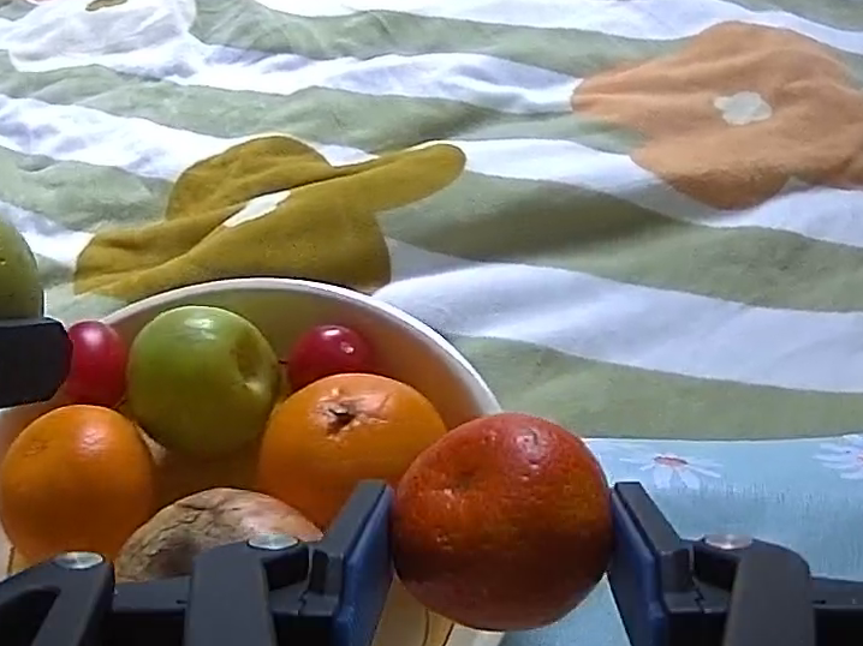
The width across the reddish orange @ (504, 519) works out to 3.2 centimetres.
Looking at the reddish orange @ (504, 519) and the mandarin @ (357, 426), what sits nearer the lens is the reddish orange.
